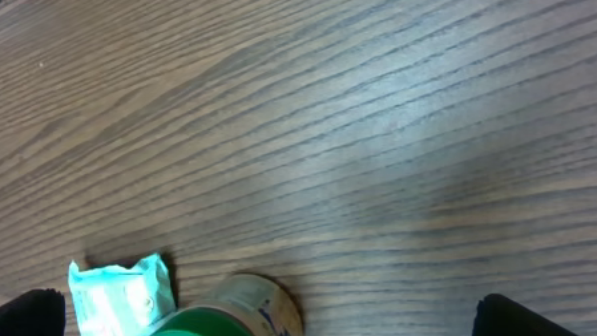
Prompt: From this vantage point, how far off is the point at (238,148)? Round it.
Response: About 27 cm

Prompt: Could you estimate how far the point at (160,191) is from the camera? Round it.
Response: About 29 cm

Prompt: From this vantage point, how far off is the point at (182,60)? Round it.
Response: About 27 cm

Prompt: How far away from the viewer does the point at (362,235) sit? Round it.
Response: About 25 cm

